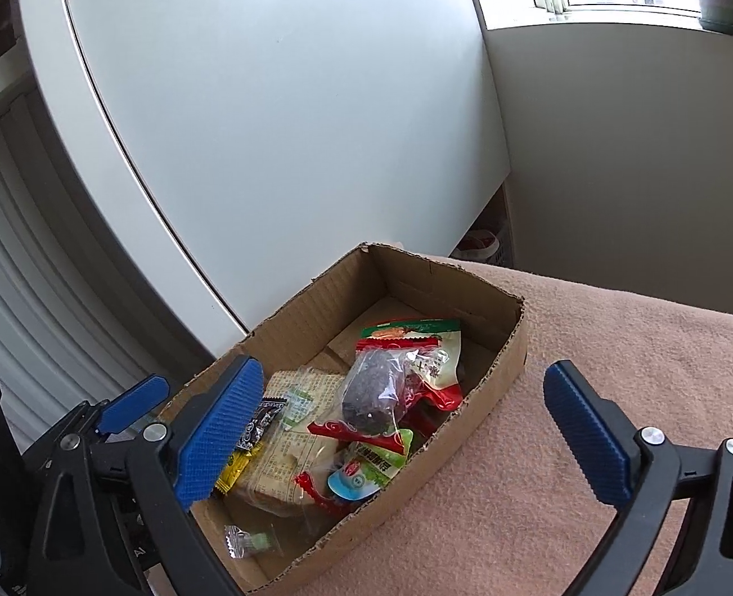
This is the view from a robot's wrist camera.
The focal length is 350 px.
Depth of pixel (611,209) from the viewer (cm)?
56.9 cm.
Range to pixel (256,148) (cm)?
Looks like 27.9 cm.
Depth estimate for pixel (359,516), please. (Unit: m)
0.149 m from the camera.
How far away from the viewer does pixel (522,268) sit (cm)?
Estimated at 85.2 cm.
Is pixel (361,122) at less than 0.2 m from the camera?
no
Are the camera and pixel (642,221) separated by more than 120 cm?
no
